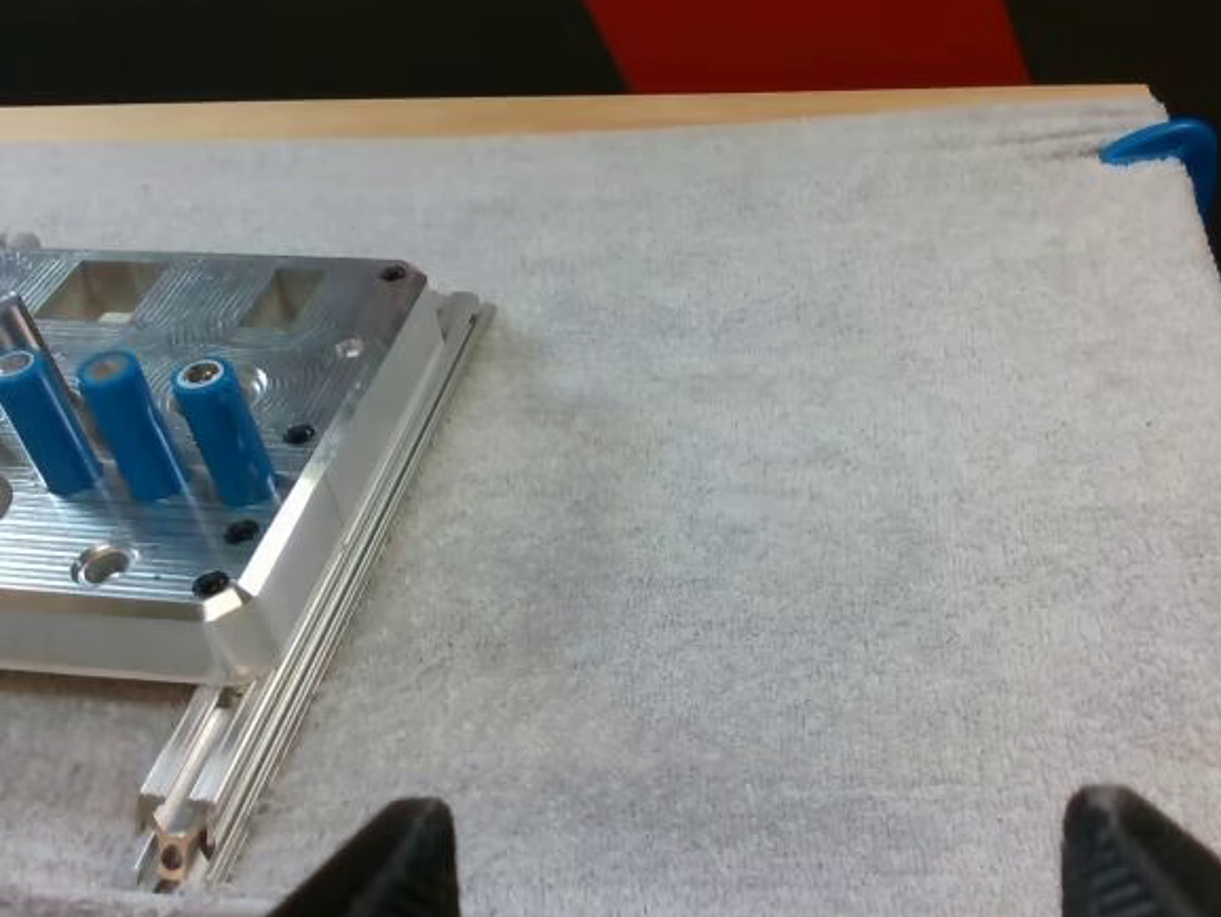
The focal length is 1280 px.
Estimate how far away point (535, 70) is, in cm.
101.1
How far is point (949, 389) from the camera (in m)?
0.507
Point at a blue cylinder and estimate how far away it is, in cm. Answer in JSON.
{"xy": [34, 402], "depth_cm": 39.3}
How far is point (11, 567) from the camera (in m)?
0.391
